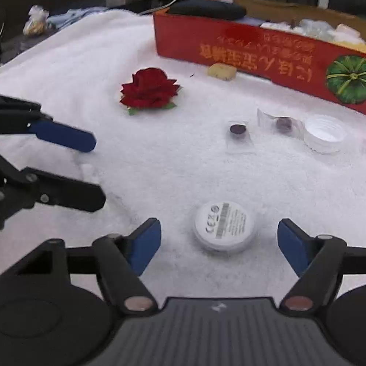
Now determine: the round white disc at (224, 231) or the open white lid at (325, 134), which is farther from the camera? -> Ranking the round white disc at (224, 231) and the open white lid at (325, 134) by depth, the farther comes out as the open white lid.
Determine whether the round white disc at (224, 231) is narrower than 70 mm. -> yep
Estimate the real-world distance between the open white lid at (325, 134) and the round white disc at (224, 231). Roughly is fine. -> The vector from the open white lid at (325, 134) to the round white disc at (224, 231) has a length of 13 cm.
